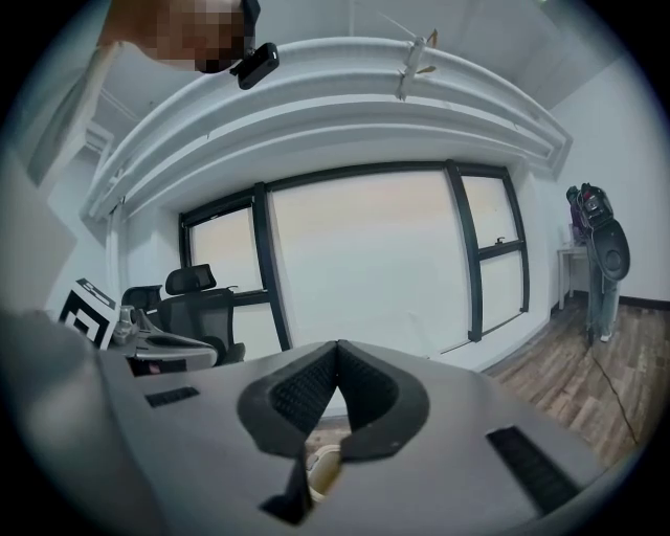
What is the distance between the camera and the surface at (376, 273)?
120.0cm

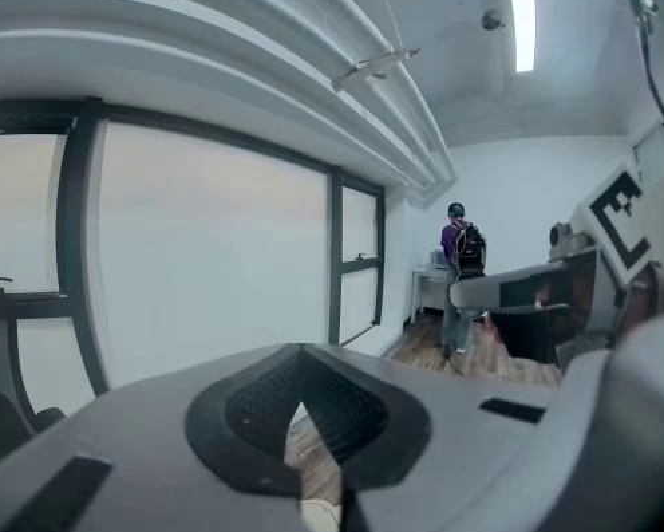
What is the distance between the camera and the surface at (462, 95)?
216.9cm

